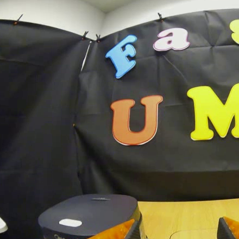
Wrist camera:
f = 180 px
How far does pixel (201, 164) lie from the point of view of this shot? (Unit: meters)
Its depth is about 0.699 meters.

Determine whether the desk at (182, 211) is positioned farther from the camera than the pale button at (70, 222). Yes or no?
yes

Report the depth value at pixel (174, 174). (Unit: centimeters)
I'd estimate 76.1 centimeters.

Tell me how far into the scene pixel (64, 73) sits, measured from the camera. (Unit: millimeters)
Maybe 1170 millimeters.

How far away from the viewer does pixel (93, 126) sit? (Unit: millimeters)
Roughly 1064 millimeters.

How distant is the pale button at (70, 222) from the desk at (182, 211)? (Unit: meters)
I'd say 0.535 meters.

